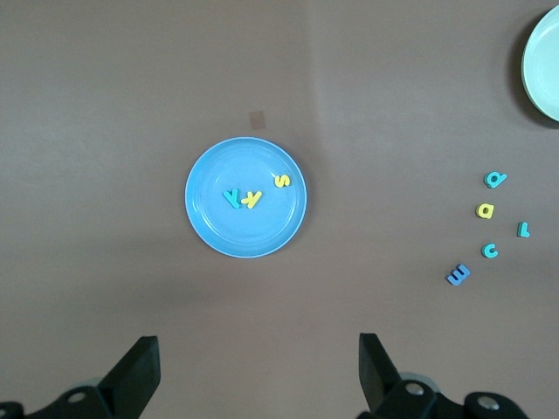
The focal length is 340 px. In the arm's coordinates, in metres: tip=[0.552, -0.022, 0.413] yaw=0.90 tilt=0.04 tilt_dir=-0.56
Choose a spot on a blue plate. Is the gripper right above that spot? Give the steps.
Blue plate: at (245, 165)
Going straight down, the gripper lands at: (275, 218)
Offset right in the picture ≈ -0.047 m
Offset up in the picture ≈ 0.090 m
Picture right, in the arm's axes = (cos(yaw), sin(yaw)) = (cos(0.90), sin(0.90)) = (0.622, 0.783)
Picture up, in the arm's axes = (-sin(yaw), cos(yaw)) = (-0.783, 0.622)
Move = offset right × picture right + offset up × picture up = -0.047 × (0.622, 0.783) + 0.090 × (-0.783, 0.622) = (-0.100, 0.019) m
New position = tip + move = (0.552, -0.022) + (-0.100, 0.019) = (0.452, -0.003) m
Length of the move = √((-0.100)² + 0.019²) = 0.102 m
Lined up (within 0.02 m)? 0.102 ≥ 0.02, so no
